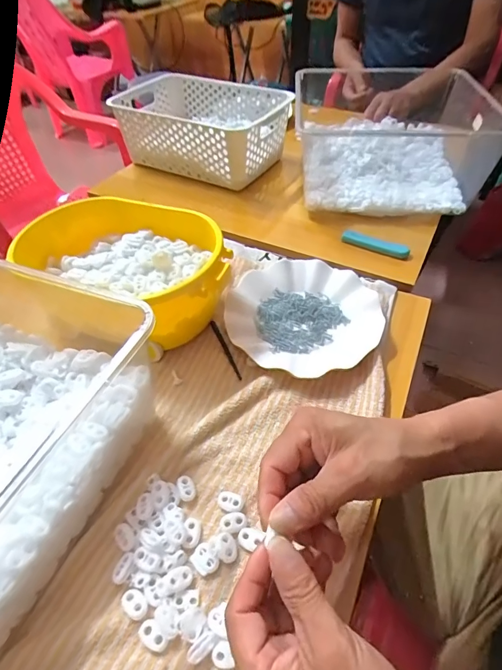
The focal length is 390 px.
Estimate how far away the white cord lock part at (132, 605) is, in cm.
28.7
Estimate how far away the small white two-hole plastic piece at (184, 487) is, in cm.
34.5
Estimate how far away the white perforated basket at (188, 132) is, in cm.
75.5
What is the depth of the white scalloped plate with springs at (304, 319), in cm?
47.7
